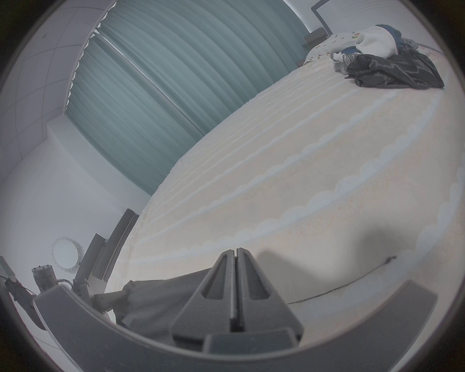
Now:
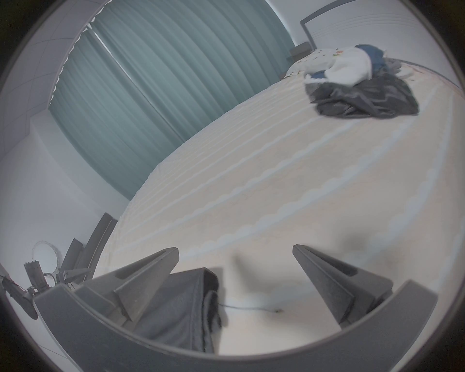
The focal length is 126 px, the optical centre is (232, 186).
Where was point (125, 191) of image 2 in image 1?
[147, 187]
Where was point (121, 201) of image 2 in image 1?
[143, 197]
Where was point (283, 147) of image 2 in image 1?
[335, 114]
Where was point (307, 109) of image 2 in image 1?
[344, 82]
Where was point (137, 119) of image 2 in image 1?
[156, 116]
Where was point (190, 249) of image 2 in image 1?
[237, 233]
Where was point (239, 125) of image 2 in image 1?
[269, 106]
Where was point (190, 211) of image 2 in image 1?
[229, 190]
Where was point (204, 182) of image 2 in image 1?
[241, 159]
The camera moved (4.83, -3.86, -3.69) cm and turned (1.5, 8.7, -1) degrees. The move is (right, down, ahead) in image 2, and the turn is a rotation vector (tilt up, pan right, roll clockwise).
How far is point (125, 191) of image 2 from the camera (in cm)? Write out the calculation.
In image 1: (147, 187)
Lens distortion: too large to triangulate
Depth by eye ≈ 180.8 cm
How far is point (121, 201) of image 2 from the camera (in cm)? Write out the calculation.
In image 1: (143, 197)
Lens distortion: too large to triangulate
Depth by eye ≈ 178.7 cm
